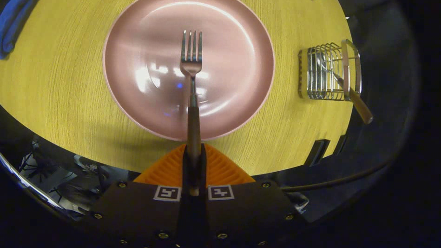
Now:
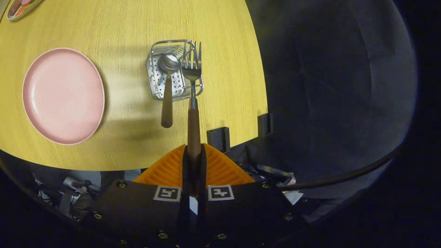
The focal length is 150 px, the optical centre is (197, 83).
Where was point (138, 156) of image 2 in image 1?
[254, 162]
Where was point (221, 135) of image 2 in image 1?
[322, 146]
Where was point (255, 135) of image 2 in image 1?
[332, 152]
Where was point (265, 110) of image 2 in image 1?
[344, 132]
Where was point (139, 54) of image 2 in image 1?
[293, 41]
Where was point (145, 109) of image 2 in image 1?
[289, 106]
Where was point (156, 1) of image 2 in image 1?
out of view
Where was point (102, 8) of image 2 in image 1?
out of view
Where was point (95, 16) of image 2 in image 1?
out of view
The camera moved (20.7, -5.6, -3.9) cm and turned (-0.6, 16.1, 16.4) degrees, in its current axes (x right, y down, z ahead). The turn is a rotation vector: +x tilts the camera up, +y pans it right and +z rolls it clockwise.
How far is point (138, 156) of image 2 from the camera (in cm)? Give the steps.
Match in image 1: (254, 162)
Lens distortion: too large to triangulate
Estimated depth: about 27.4 cm
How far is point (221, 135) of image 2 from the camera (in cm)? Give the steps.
Match in image 1: (322, 146)
Lens distortion: too large to triangulate
Estimated depth: about 35.3 cm
